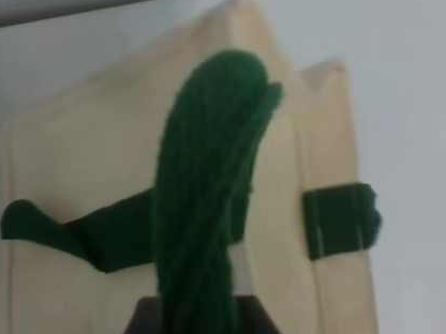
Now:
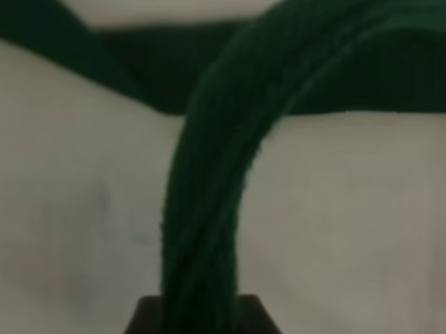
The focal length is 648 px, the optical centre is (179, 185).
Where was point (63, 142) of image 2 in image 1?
[97, 296]
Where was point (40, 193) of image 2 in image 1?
[82, 331]
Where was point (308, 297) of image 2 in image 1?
out of view
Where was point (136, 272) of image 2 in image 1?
out of view
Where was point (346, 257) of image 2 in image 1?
out of view
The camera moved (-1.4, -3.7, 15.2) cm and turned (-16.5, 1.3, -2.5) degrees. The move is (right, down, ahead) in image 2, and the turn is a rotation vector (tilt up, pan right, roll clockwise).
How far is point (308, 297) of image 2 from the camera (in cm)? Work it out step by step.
Same point in image 1: out of view, so can't triangulate
Depth by eye ≈ 33.6 cm
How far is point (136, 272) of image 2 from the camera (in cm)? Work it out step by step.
Same point in image 1: out of view, so can't triangulate
Depth by eye ≈ 29.9 cm
